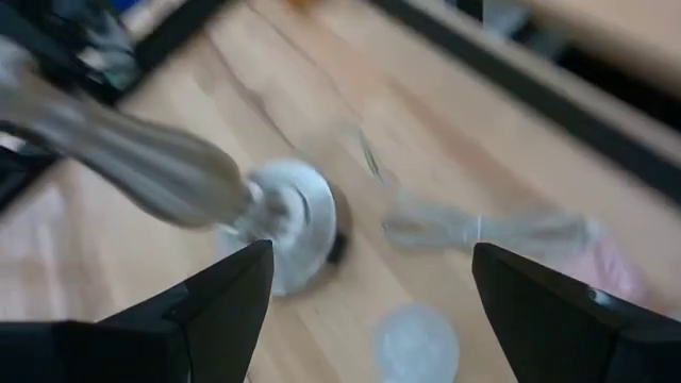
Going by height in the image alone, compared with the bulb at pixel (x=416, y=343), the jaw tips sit higher.
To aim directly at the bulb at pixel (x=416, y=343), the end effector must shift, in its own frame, down.
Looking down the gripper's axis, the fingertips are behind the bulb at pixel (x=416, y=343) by 109 mm.
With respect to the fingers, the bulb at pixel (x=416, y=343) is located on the right.
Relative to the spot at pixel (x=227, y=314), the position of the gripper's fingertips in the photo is higher.
